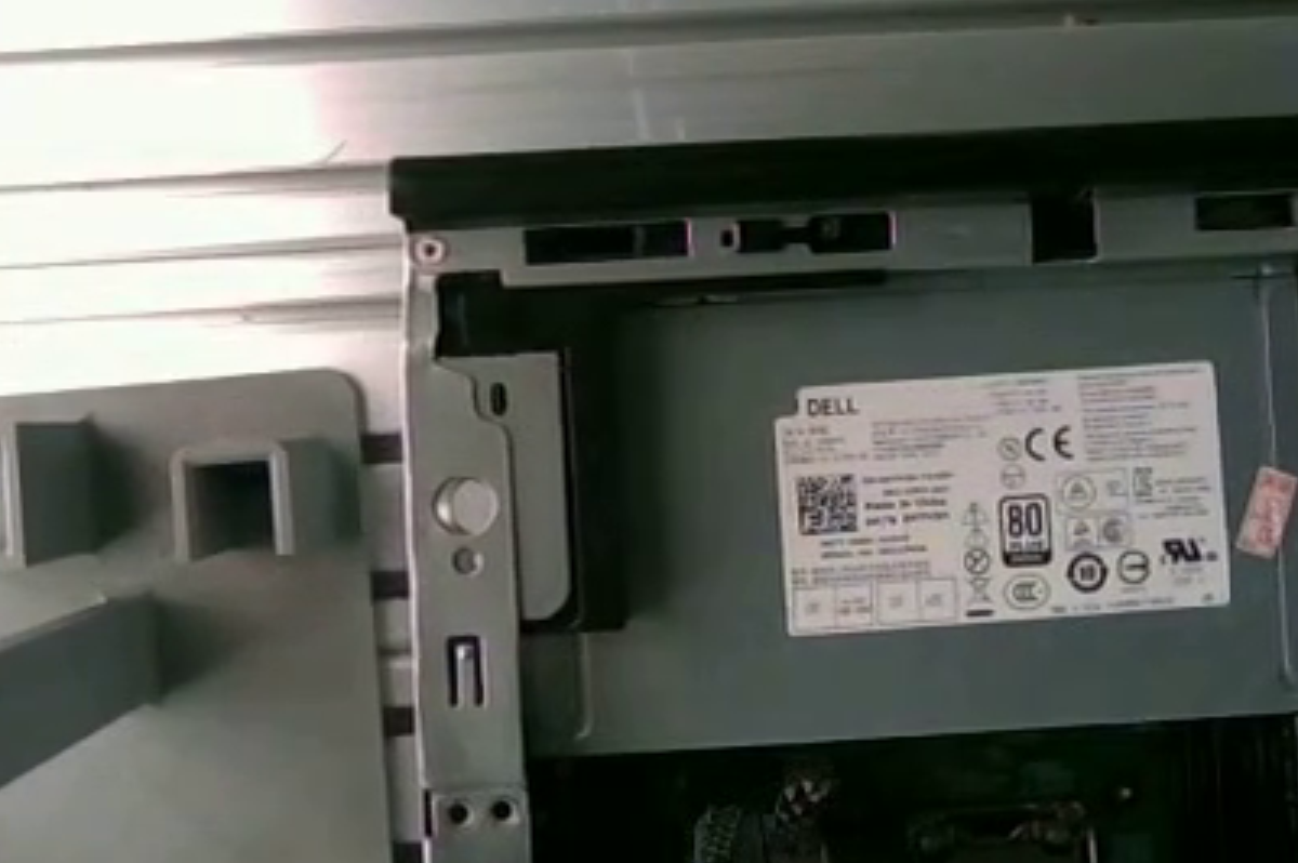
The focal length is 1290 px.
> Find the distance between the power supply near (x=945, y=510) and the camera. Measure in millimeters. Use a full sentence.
The camera is separated from the power supply near (x=945, y=510) by 221 millimeters.
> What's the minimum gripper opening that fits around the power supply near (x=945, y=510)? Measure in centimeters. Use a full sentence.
The breadth of the power supply near (x=945, y=510) is about 7.9 centimeters.
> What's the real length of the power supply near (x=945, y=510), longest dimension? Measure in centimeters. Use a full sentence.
Tip to tip, the power supply near (x=945, y=510) measures about 11.5 centimeters.
